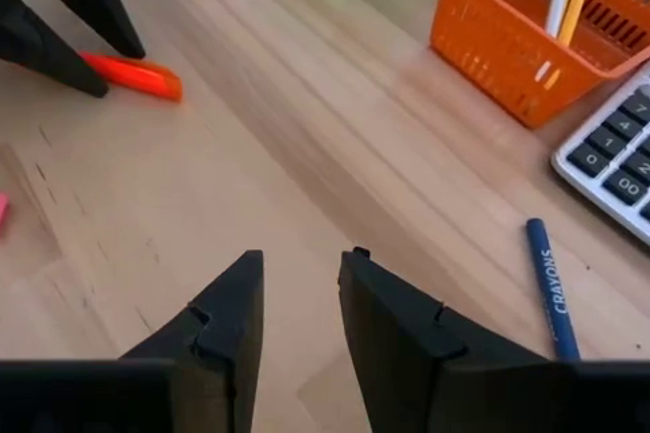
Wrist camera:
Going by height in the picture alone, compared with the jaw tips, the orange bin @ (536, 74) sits higher.
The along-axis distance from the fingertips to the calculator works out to 5.1 inches.
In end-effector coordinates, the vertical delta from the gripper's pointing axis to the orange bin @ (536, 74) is 1.3 inches up.
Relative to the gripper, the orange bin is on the right.
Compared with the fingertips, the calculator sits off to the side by 7.3 inches right.
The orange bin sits 9.4 inches from the camera.
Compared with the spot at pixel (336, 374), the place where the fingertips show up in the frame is higher.
